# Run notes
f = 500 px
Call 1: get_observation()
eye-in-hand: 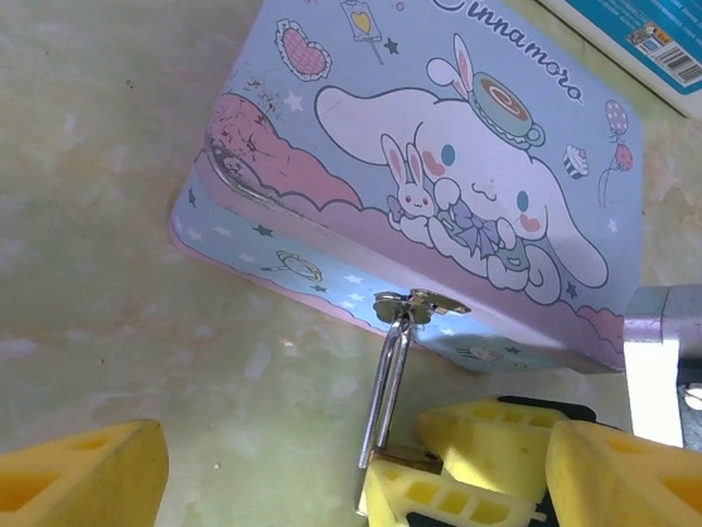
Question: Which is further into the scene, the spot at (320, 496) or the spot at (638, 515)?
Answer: Probably the spot at (320, 496).

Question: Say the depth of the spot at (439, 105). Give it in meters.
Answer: Roughly 0.169 m from the viewpoint.

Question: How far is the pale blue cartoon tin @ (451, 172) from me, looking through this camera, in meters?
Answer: It's roughly 0.164 m from the lens.

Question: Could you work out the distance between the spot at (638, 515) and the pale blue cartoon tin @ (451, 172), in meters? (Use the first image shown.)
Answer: About 0.118 m apart.

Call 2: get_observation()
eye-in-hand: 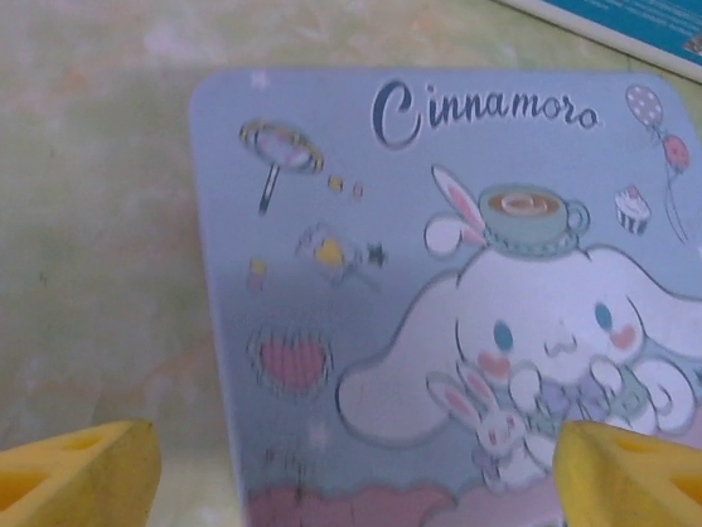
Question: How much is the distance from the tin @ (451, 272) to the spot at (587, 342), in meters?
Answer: I'd say 0.045 m.

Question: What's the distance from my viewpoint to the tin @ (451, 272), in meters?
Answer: It's roughly 0.133 m from the lens.

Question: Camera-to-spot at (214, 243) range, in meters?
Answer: Somewhere near 0.117 m.

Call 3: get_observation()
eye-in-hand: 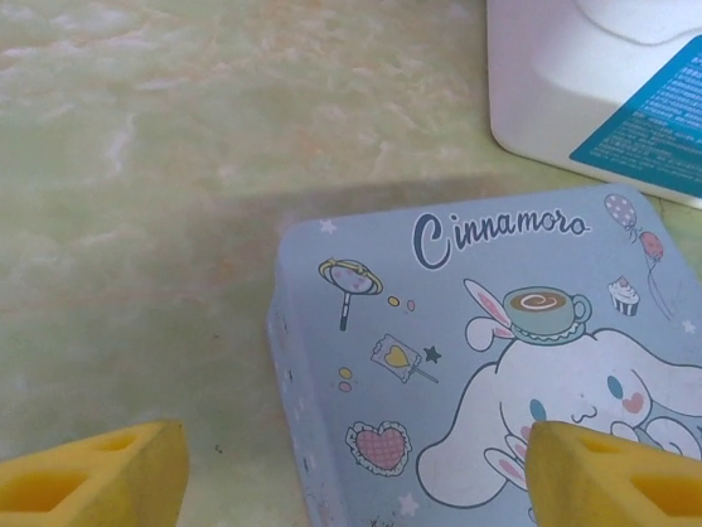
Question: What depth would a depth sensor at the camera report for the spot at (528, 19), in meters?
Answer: About 0.284 m.

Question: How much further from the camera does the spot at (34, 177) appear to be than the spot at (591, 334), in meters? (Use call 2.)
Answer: by 0.040 m

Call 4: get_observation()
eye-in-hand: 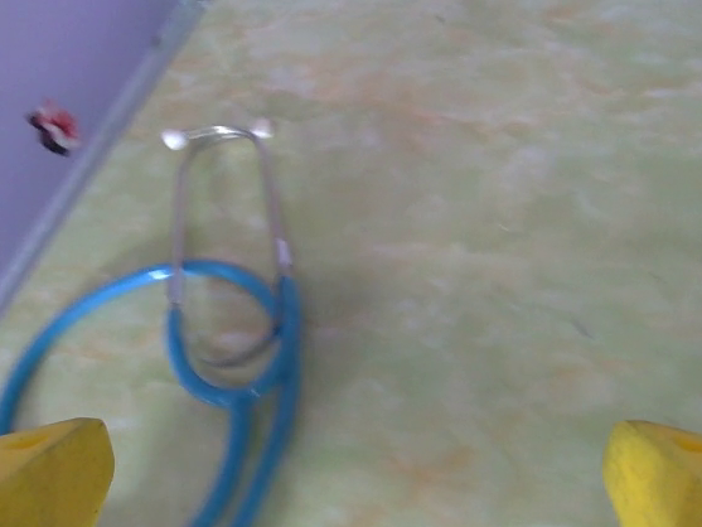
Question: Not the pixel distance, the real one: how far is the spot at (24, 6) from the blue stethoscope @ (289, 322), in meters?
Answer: Looks like 0.319 m.

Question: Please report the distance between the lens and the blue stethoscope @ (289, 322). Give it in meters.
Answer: Looks like 0.236 m.

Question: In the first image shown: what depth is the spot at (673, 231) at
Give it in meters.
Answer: 0.368 m, roughly.

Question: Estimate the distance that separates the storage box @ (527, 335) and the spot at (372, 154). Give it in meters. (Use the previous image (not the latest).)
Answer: Looks like 0.160 m.

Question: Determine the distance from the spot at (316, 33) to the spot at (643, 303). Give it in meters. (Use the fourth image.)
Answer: That's roughly 0.293 m.

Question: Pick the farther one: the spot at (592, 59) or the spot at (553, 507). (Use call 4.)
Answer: The spot at (592, 59) is farther.

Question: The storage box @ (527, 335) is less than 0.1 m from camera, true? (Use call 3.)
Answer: no

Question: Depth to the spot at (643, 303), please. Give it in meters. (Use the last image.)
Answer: It's roughly 0.223 m from the lens.

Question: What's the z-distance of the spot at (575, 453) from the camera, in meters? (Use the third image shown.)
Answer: Depth: 0.075 m.

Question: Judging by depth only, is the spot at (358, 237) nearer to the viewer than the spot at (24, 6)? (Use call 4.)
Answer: yes

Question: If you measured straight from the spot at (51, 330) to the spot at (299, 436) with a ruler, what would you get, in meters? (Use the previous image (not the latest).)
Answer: Around 0.114 m, point to point.

